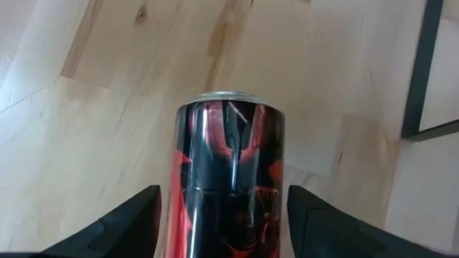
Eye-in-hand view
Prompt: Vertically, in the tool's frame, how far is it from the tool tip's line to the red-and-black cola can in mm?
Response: Down: 4 mm.

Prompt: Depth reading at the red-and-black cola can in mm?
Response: 106 mm.

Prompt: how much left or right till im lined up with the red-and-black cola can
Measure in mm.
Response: Right: 3 mm.

